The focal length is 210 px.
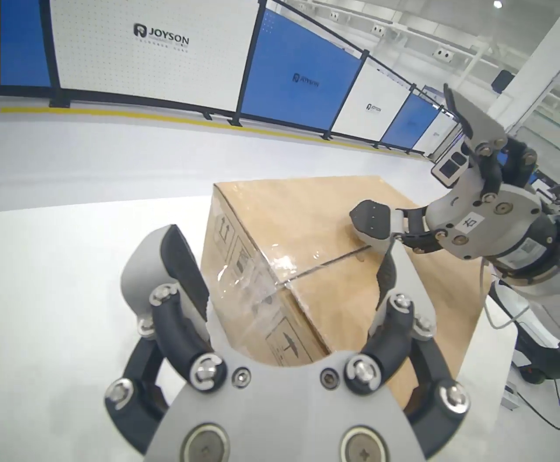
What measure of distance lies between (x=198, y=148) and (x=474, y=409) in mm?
2043

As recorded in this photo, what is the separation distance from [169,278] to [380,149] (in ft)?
15.614

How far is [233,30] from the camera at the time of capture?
5.586 ft

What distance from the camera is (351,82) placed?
2.666 metres

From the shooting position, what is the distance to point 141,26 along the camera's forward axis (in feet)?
4.617

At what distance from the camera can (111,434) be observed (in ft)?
0.535

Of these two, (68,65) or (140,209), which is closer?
(140,209)

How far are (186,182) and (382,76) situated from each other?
3.080m

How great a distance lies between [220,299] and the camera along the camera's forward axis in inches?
9.81

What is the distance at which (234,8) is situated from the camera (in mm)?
1586

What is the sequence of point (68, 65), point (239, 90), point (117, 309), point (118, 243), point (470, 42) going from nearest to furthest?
point (117, 309) < point (118, 243) < point (68, 65) < point (239, 90) < point (470, 42)

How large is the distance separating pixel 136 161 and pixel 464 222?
67.93 inches

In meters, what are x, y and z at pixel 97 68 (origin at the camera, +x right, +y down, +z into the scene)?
(-1.443, -1.244, 1.461)

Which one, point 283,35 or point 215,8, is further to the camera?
point 283,35

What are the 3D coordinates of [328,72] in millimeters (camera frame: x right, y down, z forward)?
(506, -1886, 2415)

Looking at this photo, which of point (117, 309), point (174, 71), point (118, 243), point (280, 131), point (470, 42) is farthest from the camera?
point (470, 42)

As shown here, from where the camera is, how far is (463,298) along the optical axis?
210 mm

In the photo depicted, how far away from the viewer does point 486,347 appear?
42.8 centimetres

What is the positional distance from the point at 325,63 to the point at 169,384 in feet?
9.875

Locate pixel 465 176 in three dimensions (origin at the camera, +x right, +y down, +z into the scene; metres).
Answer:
(0.150, -0.045, 0.167)

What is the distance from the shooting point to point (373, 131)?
368.5cm

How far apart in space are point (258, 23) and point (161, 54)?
0.880 m

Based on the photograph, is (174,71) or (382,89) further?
(382,89)
